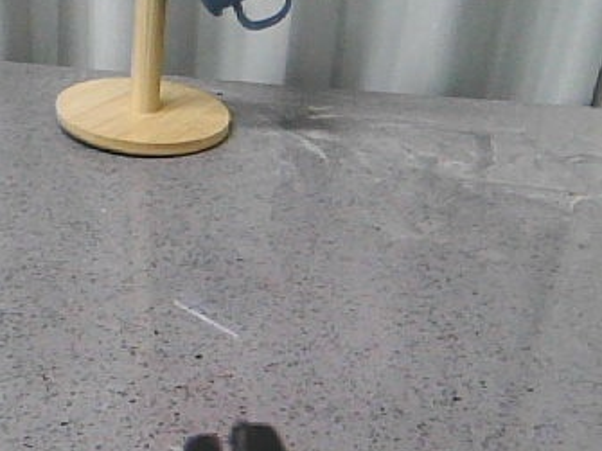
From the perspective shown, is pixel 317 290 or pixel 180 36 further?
pixel 180 36

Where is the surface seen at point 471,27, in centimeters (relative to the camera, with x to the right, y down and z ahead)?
(14.4, -16.7, 77.0)

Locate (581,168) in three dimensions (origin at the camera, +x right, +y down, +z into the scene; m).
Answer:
(0.197, -0.040, 0.643)

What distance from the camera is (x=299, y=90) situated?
2.451 feet

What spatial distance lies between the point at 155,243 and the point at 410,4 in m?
0.38

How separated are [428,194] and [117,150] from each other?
20.4 centimetres

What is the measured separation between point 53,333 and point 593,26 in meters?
0.56

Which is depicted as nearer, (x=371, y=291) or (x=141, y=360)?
(x=141, y=360)

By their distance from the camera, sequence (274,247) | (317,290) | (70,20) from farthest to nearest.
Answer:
(70,20) > (274,247) > (317,290)

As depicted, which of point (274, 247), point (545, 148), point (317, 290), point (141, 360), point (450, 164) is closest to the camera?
point (141, 360)

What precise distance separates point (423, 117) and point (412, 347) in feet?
1.12

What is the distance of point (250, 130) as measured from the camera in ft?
2.13

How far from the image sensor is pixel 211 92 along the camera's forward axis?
72.1 centimetres

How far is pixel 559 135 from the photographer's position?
70.4 centimetres

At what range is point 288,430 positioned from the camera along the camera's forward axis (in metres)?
0.34

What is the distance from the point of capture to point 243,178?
0.56 meters

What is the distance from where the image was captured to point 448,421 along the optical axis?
0.36 metres

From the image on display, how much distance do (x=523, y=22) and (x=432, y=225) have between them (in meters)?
0.32

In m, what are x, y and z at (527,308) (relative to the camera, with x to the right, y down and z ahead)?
(0.114, 0.042, 0.453)

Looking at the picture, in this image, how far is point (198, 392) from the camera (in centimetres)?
35.8

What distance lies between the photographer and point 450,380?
38.8cm

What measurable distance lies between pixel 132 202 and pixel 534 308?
23.3 cm

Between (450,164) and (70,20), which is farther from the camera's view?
(70,20)
